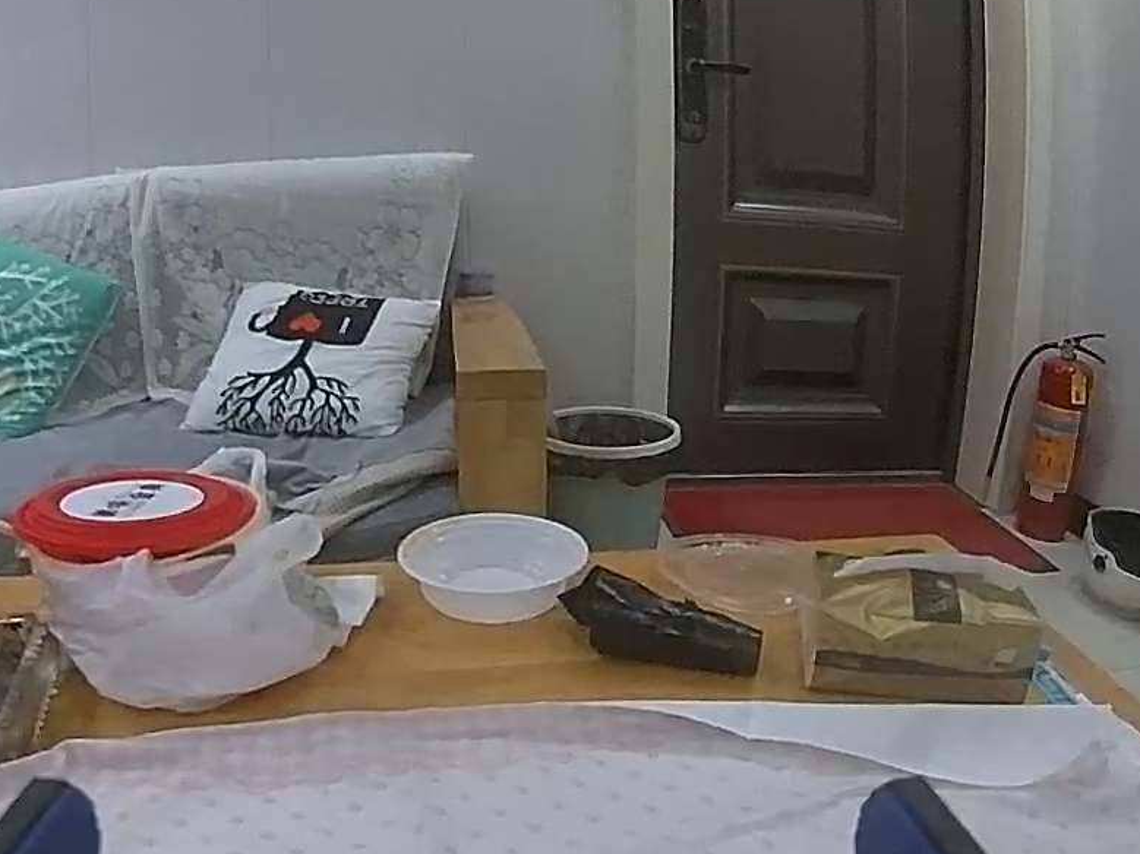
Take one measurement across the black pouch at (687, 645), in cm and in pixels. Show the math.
Physical size ≈ 14.7 cm
Edge pixels: (563, 595), (756, 673)
Apparent size = √((756 − 563)² + (673 − 595)²) = 208 px
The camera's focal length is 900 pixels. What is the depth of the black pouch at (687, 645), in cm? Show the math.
Depth = focal length × physical size ÷ apparent size = 900 × 14.7 ÷ 208 = 63.6 cm
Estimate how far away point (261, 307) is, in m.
1.613
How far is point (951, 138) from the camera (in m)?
1.934
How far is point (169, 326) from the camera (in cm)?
167.6
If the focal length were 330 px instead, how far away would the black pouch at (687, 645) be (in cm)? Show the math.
Depth = focal length × physical size ÷ apparent size = 330 × 14.7 ÷ 208 = 23.3 cm
